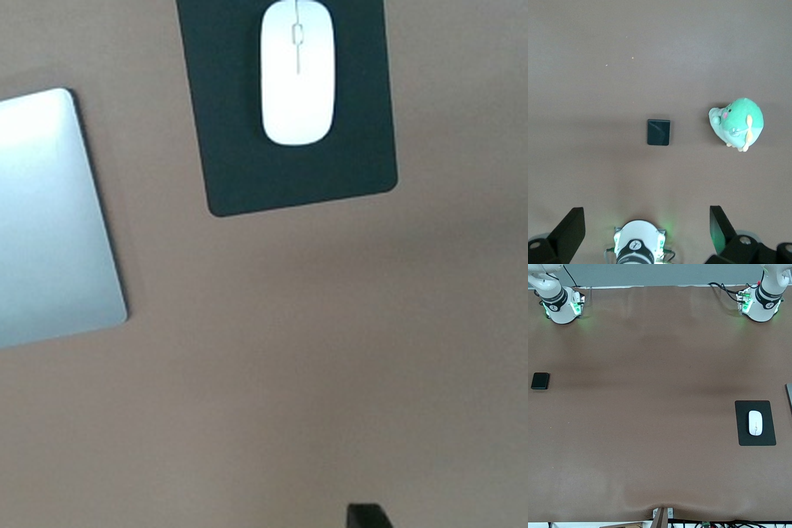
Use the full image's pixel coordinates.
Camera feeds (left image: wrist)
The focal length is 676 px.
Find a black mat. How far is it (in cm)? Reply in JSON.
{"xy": [228, 157], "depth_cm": 57.9}
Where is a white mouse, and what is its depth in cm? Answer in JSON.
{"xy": [297, 72], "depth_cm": 53.3}
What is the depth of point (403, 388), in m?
0.635
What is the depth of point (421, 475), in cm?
66.1
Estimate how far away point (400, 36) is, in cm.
54.8
